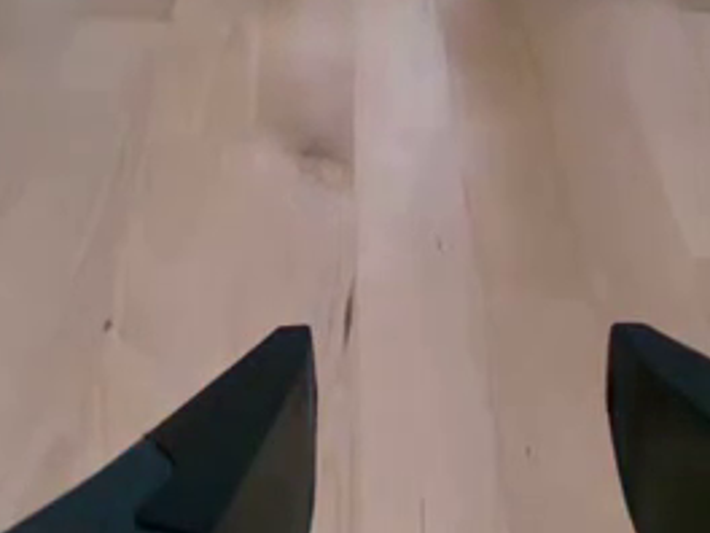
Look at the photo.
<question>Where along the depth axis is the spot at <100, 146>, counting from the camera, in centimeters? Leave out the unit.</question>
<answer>37.8</answer>
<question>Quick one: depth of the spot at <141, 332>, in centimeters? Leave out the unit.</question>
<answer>31.8</answer>
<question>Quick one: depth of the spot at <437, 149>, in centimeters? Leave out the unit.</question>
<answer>39.6</answer>
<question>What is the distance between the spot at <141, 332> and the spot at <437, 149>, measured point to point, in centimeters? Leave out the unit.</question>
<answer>15.8</answer>
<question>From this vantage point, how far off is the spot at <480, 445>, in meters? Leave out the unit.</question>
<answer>0.301</answer>
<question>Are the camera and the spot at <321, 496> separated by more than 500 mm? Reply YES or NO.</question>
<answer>NO</answer>
